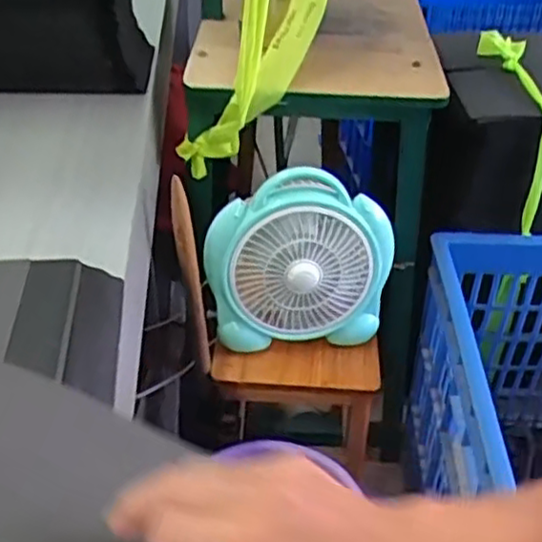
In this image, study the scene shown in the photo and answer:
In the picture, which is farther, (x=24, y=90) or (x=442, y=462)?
(x=442, y=462)

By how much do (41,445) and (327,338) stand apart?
537 mm

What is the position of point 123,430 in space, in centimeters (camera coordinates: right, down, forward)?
(-9.8, 10.6, 48.2)

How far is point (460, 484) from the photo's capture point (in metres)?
0.981

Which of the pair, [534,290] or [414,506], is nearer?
[414,506]

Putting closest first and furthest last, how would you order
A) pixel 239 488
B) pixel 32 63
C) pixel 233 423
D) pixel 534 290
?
pixel 239 488 < pixel 32 63 < pixel 233 423 < pixel 534 290

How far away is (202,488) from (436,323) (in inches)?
30.90

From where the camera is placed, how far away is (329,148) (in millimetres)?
1828

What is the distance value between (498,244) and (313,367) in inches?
13.63

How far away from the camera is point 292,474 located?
1.074ft

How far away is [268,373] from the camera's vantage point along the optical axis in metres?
0.941

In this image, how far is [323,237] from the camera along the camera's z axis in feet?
2.912

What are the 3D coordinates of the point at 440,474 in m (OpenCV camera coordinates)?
(0.252, 0.303, 1.061)

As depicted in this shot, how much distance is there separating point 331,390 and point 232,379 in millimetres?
131

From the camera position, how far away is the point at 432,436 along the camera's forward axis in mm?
1100

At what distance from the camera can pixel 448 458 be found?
1.027 m

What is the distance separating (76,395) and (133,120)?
0.451 metres

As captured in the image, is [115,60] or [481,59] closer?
[115,60]

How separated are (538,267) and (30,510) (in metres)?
0.855

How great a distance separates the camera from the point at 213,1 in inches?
42.31

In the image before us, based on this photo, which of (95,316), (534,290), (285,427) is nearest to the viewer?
(95,316)

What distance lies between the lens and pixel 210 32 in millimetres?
1057

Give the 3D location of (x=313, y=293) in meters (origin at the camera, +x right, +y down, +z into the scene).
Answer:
(0.054, 0.029, 0.913)
